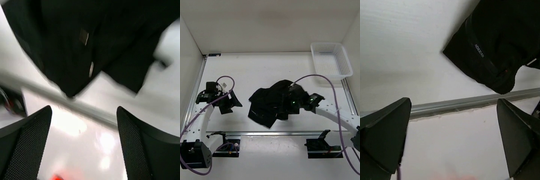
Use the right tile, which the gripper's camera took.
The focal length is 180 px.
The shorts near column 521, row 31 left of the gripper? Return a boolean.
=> False
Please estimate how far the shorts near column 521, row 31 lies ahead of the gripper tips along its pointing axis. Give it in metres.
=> 0.127 metres or so.
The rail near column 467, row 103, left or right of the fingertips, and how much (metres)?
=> Roughly 0.021 metres right.
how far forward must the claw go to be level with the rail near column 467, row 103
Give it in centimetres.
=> Roughly 11.5 centimetres ahead of the tips.
